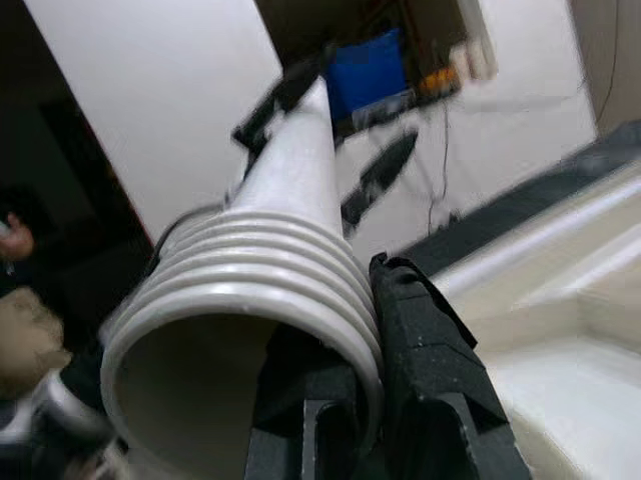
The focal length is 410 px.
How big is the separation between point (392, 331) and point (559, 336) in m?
0.297

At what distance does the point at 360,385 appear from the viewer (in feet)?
0.213

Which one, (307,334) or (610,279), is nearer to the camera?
(307,334)

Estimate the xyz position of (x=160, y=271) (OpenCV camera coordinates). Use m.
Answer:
(-0.028, 0.006, 0.070)

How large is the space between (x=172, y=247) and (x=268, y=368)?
0.031 metres

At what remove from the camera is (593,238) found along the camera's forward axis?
391mm

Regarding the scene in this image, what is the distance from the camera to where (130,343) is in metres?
0.064

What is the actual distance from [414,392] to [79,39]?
1.057 metres

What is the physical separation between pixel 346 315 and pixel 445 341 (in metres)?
0.017

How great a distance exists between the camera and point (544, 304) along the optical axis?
31.7cm

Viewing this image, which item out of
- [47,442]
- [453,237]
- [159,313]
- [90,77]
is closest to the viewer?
[159,313]

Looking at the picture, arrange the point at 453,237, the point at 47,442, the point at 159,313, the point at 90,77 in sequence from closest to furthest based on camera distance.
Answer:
1. the point at 159,313
2. the point at 47,442
3. the point at 453,237
4. the point at 90,77

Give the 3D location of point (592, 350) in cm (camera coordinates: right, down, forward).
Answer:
(18.8, 8.0, 28.1)

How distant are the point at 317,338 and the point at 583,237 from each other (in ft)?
1.370

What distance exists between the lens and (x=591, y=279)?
14.20 inches

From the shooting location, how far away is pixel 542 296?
358mm

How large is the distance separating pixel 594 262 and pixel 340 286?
394 mm

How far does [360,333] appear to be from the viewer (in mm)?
65

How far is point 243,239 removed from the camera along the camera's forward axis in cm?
7.1

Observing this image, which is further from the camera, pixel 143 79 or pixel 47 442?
pixel 143 79

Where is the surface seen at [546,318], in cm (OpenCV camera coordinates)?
(17.5, 6.5, 31.4)

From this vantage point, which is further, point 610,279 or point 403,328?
point 610,279

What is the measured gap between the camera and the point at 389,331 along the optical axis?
0.069 m
